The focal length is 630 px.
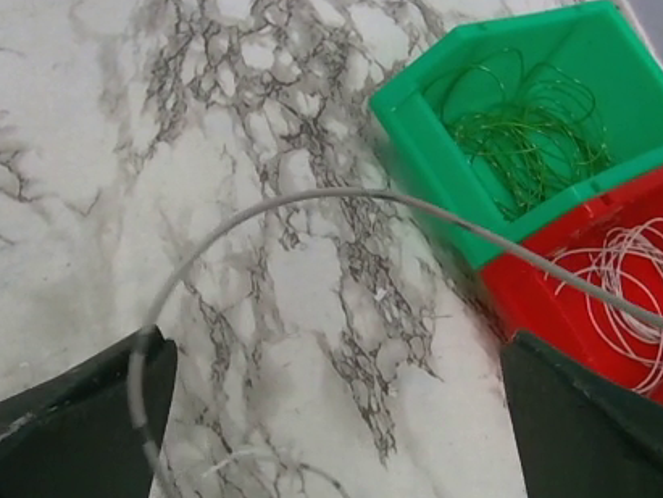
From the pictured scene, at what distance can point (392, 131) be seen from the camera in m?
0.372

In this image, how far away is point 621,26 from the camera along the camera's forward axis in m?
0.408

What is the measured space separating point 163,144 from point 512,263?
7.94 inches

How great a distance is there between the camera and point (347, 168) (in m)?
0.387

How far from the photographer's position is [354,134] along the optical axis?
0.401m

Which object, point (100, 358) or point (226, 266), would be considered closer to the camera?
point (100, 358)

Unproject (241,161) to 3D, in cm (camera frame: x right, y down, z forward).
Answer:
(-5.1, -4.9, 36.5)

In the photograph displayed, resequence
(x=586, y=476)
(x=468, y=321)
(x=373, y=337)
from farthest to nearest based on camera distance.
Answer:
(x=468, y=321) > (x=373, y=337) > (x=586, y=476)

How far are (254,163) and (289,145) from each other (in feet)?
0.088

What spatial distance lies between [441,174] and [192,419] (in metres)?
0.187

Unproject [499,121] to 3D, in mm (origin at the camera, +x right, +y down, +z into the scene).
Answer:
(117, -89, 438)

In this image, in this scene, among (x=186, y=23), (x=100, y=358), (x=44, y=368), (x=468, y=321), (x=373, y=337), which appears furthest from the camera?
(x=186, y=23)

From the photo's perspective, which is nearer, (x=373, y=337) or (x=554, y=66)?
(x=373, y=337)

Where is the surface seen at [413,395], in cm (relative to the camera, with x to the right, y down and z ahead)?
(4.4, 7.8, 33.2)

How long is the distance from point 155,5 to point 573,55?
279 millimetres

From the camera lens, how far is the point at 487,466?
0.327m

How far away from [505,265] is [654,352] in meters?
0.136

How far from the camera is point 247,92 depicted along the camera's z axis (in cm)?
38.9

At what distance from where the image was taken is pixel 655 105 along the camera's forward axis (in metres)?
0.404

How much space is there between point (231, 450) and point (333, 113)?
0.709 ft

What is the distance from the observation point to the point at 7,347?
28.1cm

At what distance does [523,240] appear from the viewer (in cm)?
33.7

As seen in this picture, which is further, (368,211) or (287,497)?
(368,211)
